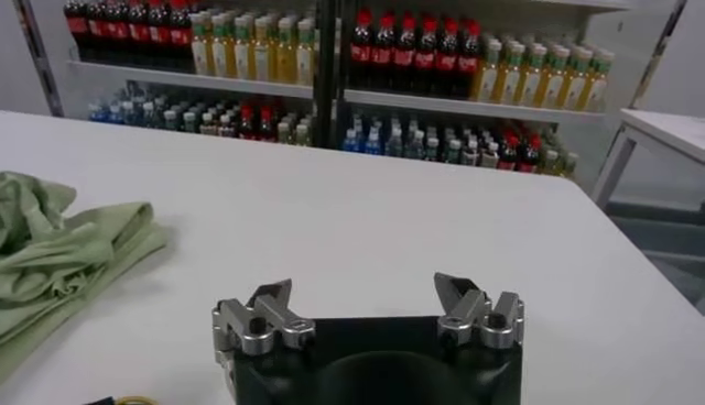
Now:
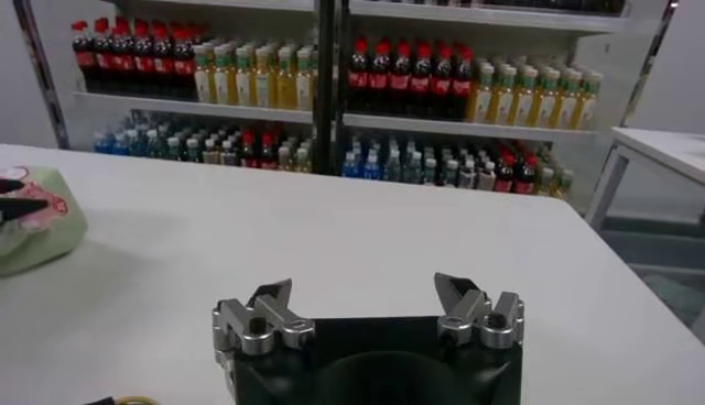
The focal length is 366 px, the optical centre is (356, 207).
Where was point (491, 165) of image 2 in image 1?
[495, 146]
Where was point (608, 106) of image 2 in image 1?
[618, 87]
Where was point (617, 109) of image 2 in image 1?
[627, 90]
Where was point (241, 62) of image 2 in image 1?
[240, 32]
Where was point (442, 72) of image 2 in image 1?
[447, 47]
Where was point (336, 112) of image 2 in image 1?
[337, 89]
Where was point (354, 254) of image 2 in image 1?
[353, 229]
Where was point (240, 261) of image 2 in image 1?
[235, 233]
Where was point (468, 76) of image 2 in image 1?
[475, 53]
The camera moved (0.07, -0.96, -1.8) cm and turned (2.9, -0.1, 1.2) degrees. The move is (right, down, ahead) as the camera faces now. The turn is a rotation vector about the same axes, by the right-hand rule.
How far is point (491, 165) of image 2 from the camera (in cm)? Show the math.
Same point in image 1: (495, 146)
Lens distortion: small
Without the rotation = (495, 146) rotated by (-2.9, 0.1, -1.2) degrees = (494, 162)
Disparity in x = 494 - 491 = 3 px, too small to triangulate
Depth by eye ~ 131.3 cm
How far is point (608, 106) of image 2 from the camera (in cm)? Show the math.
Same point in image 1: (618, 87)
Lens distortion: small
Without the rotation = (618, 87) rotated by (-2.9, 0.1, -1.2) degrees = (613, 102)
Disparity in x = 613 - 608 = 5 px, too small to triangulate
Depth by eye ~ 118.9 cm
